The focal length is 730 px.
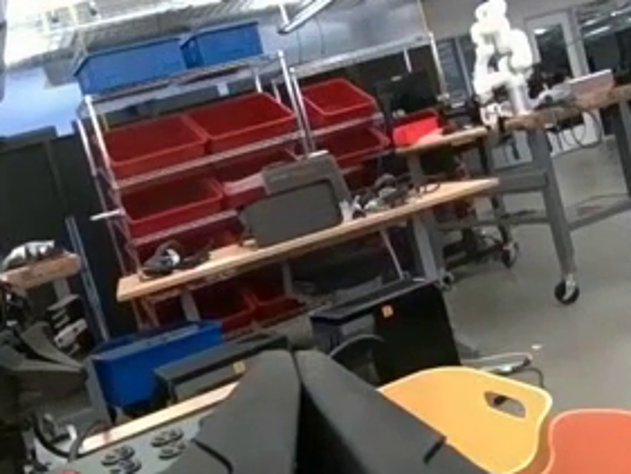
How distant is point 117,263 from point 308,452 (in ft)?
11.916

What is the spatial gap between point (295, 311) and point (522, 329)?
1.010 meters

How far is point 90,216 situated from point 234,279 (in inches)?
31.94

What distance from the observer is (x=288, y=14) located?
187.59 inches

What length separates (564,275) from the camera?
144.14 inches

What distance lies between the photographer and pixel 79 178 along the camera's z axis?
3605mm

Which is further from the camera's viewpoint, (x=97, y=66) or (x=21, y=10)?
(x=21, y=10)

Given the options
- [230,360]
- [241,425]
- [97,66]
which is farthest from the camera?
[97,66]

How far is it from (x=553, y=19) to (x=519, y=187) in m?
1.959

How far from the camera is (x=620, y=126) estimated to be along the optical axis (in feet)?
13.090

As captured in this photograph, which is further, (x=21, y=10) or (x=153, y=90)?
(x=21, y=10)

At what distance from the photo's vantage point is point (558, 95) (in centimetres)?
389.7

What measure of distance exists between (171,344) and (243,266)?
0.445 m

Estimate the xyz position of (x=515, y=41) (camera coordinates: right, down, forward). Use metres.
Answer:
(0.984, -0.978, 3.817)

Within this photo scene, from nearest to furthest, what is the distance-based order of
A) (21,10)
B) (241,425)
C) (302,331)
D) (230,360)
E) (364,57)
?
(241,425)
(230,360)
(302,331)
(21,10)
(364,57)

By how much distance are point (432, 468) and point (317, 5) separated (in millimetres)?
4882

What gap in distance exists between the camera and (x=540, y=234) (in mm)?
5068

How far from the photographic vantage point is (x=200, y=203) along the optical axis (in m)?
3.481

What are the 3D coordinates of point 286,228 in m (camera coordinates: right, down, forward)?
(-0.137, -0.037, 3.168)

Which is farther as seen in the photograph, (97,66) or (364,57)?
(364,57)

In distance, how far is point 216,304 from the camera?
3.304m

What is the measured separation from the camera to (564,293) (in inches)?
142.68

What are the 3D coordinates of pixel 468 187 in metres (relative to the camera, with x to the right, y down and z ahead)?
(0.678, -0.222, 3.430)
